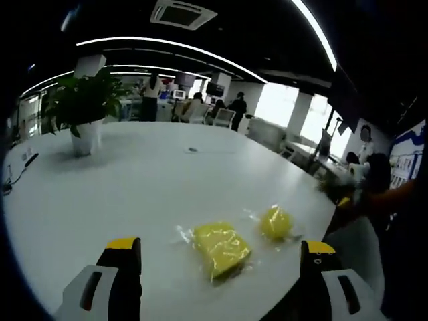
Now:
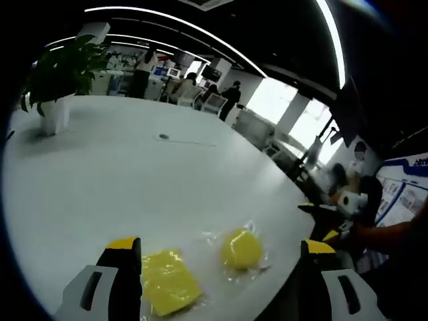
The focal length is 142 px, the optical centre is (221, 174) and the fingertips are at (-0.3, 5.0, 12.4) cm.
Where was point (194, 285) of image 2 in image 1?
[247, 245]
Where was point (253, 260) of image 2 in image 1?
[288, 230]
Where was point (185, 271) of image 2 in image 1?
[237, 233]
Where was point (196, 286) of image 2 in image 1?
[247, 244]
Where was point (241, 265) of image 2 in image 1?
[278, 234]
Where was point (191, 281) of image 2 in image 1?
[243, 241]
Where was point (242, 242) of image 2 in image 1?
[278, 216]
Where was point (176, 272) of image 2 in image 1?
[230, 234]
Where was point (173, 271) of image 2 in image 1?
[228, 233]
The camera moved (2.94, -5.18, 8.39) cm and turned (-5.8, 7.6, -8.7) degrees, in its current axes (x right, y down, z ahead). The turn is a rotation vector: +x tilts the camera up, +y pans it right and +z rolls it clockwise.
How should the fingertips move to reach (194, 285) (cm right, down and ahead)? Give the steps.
Match in image 1: (247, 245)
Lens distortion: too large to triangulate
Estimated depth ≈ 14.2 cm
Right of the camera ≈ -3.5 cm
Down from the camera ≈ 14.7 cm
From the fingertips = (right, down, depth) - fingertips = (-3.5, 14.7, 14.2) - (-0.3, 5.0, 12.4) = (-3.2, 9.7, 1.8) cm
Between the fingers? no
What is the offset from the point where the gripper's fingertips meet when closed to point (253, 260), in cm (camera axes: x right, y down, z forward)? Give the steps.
Match in image 1: (288, 230)
Lens distortion: too large to triangulate
Estimated depth ≈ 22.0 cm
Right of the camera ≈ 5.8 cm
Down from the camera ≈ 15.7 cm
From the fingertips = (right, down, depth) - fingertips = (5.8, 15.7, 22.0) - (-0.3, 5.0, 12.4) = (6.1, 10.7, 9.6) cm
Between the fingers? no
